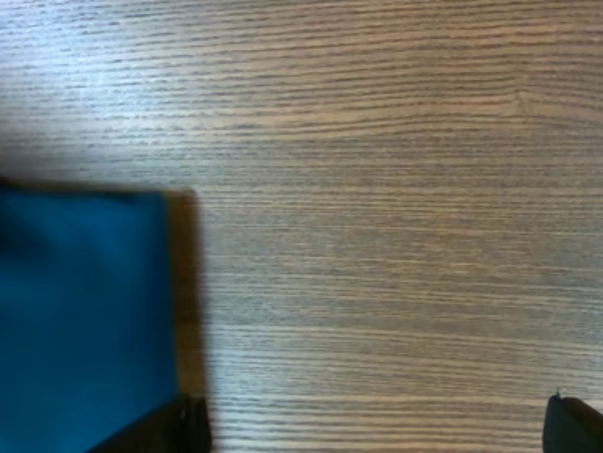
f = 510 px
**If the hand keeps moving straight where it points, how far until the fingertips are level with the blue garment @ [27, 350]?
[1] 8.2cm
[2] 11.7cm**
[2] 11.7cm

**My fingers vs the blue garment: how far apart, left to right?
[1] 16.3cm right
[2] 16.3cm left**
[2] 16.3cm left

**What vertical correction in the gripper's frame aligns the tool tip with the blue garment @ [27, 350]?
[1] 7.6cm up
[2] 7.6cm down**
[2] 7.6cm down

